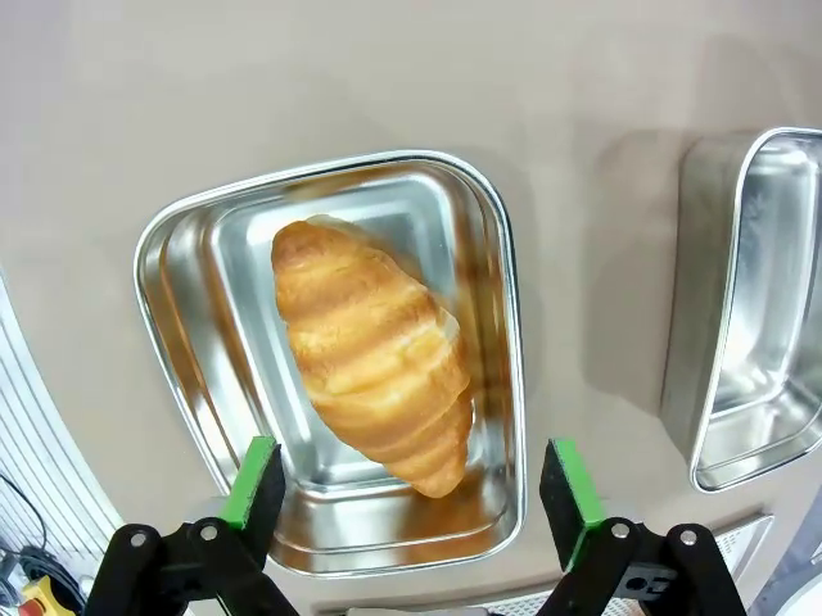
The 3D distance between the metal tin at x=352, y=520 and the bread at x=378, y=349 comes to 11.6 cm.
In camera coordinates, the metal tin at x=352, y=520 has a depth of 23.0 cm.
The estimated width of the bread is 6.4 cm.
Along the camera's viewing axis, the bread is 16.8 cm out.
